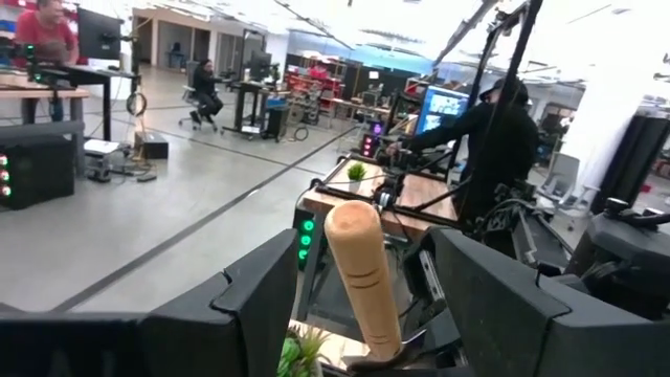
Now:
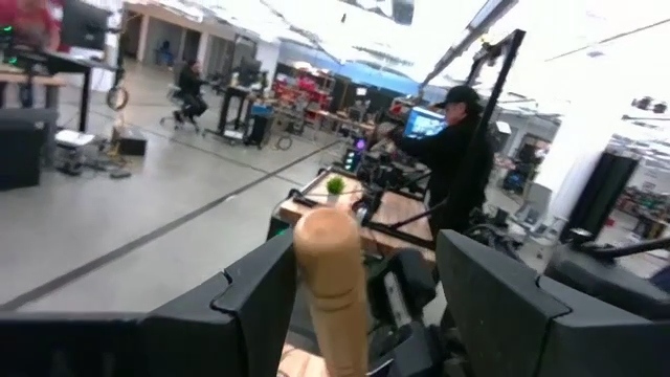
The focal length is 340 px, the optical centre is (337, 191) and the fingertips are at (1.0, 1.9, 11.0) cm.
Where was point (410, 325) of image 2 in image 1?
[444, 299]
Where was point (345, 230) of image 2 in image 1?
[367, 221]
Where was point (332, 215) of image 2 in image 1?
[355, 208]
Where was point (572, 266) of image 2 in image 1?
[608, 237]
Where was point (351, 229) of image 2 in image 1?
[372, 220]
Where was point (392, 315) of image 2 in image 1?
[429, 289]
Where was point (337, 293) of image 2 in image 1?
[365, 273]
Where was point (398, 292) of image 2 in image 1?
[432, 269]
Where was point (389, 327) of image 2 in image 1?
[426, 300]
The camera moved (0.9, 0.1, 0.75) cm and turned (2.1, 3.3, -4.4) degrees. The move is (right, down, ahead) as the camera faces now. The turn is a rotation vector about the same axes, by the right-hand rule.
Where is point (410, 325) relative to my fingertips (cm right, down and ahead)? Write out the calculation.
Same point in image 1: (444, 299)
Lens distortion: small
Corrected for the turn = (444, 299) rotated by (-2.1, -3.3, 4.4) degrees = (415, 318)
Shift in y = 318 − 325 = -7 px, too small to triangulate
Depth ≈ 23.1 cm
Right of the camera = (x − centre x) × depth ÷ focal length = (410 − 337) × 23.1 ÷ 340 = 5.0 cm
Down from the camera = (y − centre y) × depth ÷ focal length = (325 − 191) × 23.1 ÷ 340 = 9.1 cm
From the fingertips = (right, down, depth) − fingertips = (5.0, 9.1, 23.1) − (1.0, 1.9, 11.0) = (4.0, 7.2, 12.1) cm
Between the fingers? no
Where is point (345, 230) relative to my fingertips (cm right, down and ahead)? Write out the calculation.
Same point in image 1: (367, 221)
Lens distortion: small
Corrected for the turn = (367, 221) rotated by (-2.1, -3.3, 4.4) degrees = (345, 235)
Shift in y = 235 − 230 = 5 px, too small to triangulate
Depth ≈ 9.2 cm
Right of the camera = (x − centre x) × depth ÷ focal length = (345 − 337) × 9.2 ÷ 340 = 0.2 cm
Down from the camera = (y − centre y) × depth ÷ focal length = (230 − 191) × 9.2 ÷ 340 = 1.1 cm
From the fingertips = (right, down, depth) − fingertips = (0.2, 1.1, 9.2) − (1.0, 1.9, 11.0) = (-0.8, -0.8, -1.8) cm
Between the fingers? maybe
